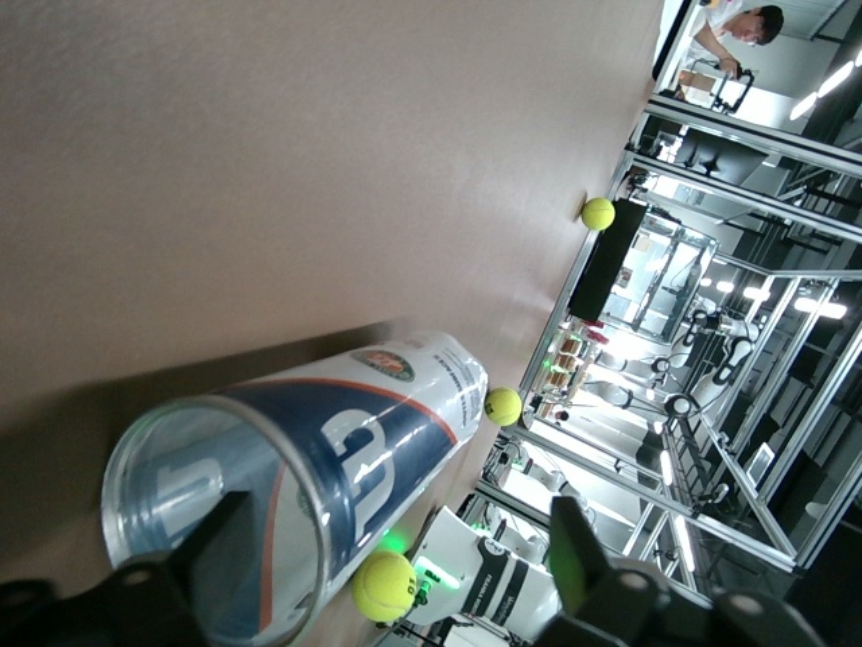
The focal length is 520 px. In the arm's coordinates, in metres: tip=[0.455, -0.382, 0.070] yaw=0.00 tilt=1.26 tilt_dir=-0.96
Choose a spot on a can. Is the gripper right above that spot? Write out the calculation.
Can: at (364, 438)
Where the gripper would land: (374, 510)
Error right in the image ≈ 0.016 m
Error up in the image ≈ 0.011 m
Image right, in the arm's axes = (cos(yaw), sin(yaw)) = (cos(0.00), sin(0.00)) = (1.000, 0.000)
Image up, in the arm's axes = (-sin(yaw), cos(yaw)) = (0.000, 1.000)
Move = error right × image right + error up × image up = 0.016 × (1.000, 0.000) + 0.011 × (0.000, 1.000) = (0.016, 0.011) m
Goal = tip + move = (0.455, -0.382) + (0.016, 0.011) = (0.471, -0.371) m
Distance to move = √(0.016² + 0.011²) = 0.019 m
Lined up (within 0.02 m)? 0.019 < 0.02, so yes
